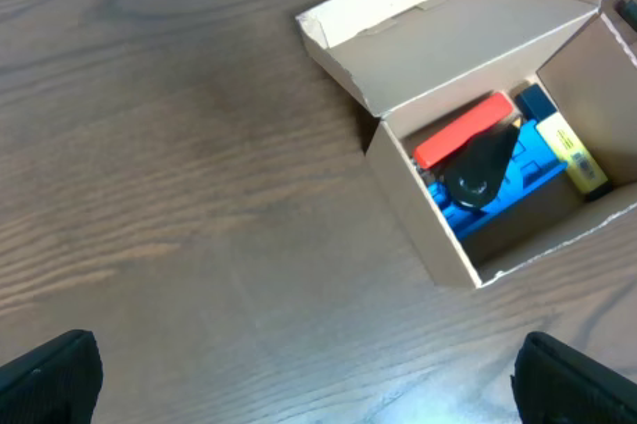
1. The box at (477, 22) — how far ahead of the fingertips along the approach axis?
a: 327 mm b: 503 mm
a
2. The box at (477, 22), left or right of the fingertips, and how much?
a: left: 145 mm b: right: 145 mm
b
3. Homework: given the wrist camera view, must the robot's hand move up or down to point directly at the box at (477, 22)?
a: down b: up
b
